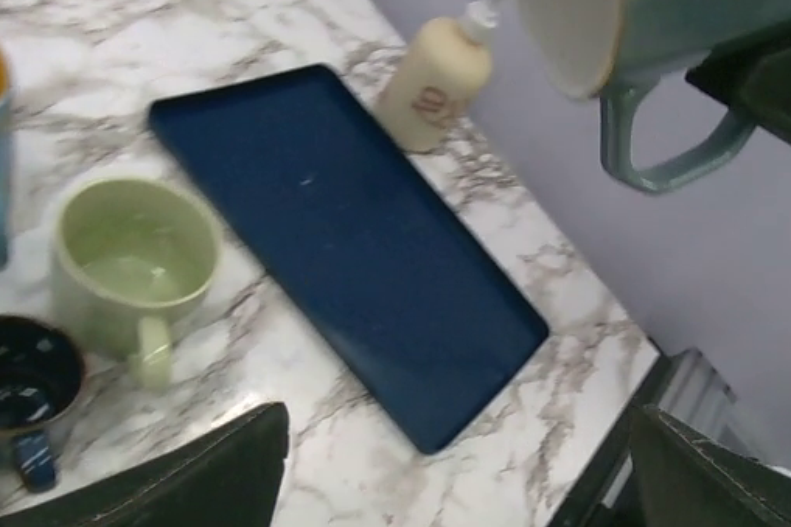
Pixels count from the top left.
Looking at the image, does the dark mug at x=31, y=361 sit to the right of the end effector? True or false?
False.
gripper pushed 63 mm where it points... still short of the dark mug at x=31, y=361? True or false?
True.
